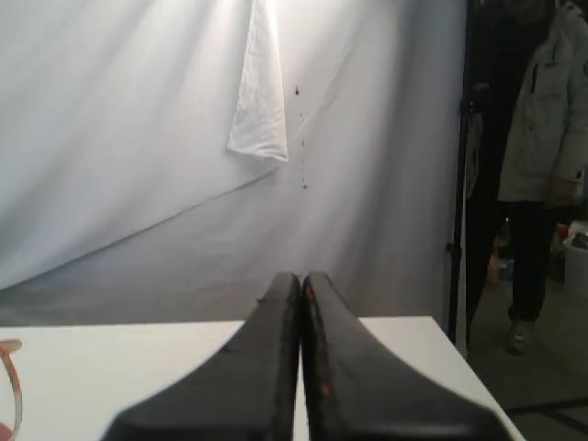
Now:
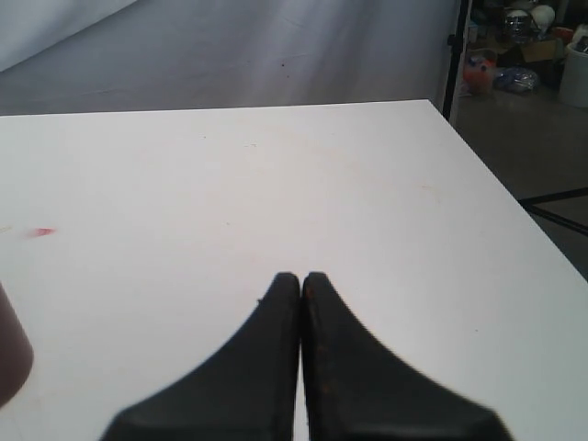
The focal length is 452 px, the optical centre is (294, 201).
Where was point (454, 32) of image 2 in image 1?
[452, 241]
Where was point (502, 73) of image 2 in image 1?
[505, 265]
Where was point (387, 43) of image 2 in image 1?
[390, 248]
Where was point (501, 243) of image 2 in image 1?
out of view
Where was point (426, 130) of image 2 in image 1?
[432, 350]
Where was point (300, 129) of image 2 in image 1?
hidden
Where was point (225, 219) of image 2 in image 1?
out of view
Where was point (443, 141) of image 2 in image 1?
[449, 365]
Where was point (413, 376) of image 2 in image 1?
on the gripper
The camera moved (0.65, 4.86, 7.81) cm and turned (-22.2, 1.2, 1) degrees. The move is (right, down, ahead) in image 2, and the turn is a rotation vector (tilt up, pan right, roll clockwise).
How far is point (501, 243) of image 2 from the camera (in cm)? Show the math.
Match in image 1: out of view, so can't triangulate
Depth ≈ 45.6 cm
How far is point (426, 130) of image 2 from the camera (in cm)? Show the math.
Match in image 1: (432, 350)
Lens distortion: small
With the camera's turn undone = (432, 350) rotated by (22.2, -1.2, -1) degrees = (416, 167)
Shift in y = 167 − 130 = 37 px
Pixels from centre = 167 − 201 = -34 px
Depth = (focal length × move down − pixels from centre × move ahead) / shift = (452 × 4.86 − (-34) × 7.81) / 37 = (2196.72 − (-265.54)) / 37 = 2462.26 / 37 = 66.5 cm
